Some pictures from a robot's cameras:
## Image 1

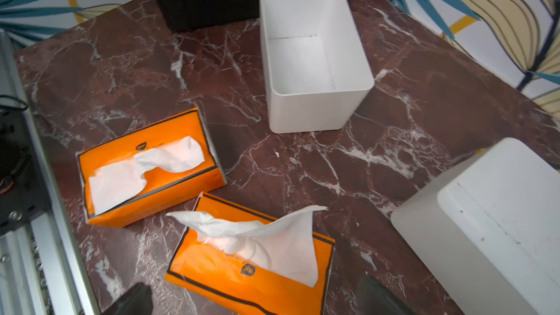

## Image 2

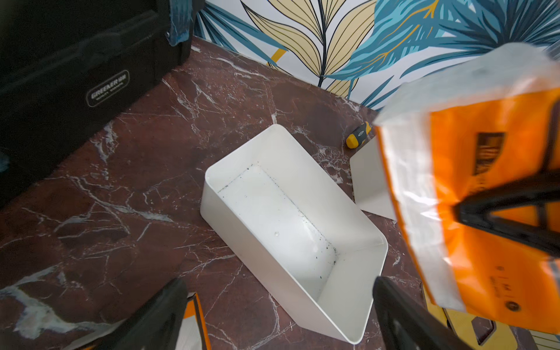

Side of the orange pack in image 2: right.
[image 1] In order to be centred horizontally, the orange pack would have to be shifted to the right.
